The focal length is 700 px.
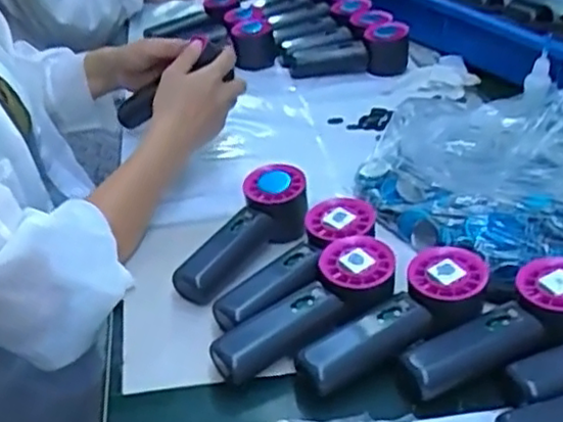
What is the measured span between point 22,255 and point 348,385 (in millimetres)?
273

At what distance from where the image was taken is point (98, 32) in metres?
1.18

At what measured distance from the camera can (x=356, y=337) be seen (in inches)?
19.83

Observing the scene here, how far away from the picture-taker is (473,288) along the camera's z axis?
0.52m

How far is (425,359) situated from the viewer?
1.584 ft

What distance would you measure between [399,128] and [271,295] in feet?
0.89

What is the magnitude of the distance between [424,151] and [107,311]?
13.03 inches

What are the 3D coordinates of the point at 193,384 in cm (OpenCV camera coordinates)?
(-6.5, 12.8, 50.6)

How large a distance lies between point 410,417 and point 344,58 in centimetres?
58.8

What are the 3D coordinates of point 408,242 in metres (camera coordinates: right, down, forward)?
(0.116, 0.029, 0.647)

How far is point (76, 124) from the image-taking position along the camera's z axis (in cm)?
84.8

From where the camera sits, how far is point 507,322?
0.50m

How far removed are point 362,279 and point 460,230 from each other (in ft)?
0.43

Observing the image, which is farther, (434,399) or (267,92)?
(267,92)

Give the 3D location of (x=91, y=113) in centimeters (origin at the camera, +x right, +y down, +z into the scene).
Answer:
(-23.3, -11.9, 84.5)

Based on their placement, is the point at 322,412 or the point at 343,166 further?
the point at 343,166

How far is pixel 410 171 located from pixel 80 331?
1.107ft

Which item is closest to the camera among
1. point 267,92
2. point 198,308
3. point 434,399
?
point 434,399

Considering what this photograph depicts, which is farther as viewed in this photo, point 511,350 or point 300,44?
point 300,44

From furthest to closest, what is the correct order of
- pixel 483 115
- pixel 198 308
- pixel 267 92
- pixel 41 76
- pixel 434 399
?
pixel 267 92, pixel 41 76, pixel 483 115, pixel 198 308, pixel 434 399

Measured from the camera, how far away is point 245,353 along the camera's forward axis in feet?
1.62

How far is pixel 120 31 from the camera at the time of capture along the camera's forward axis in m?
1.17

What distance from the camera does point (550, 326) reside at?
496 mm
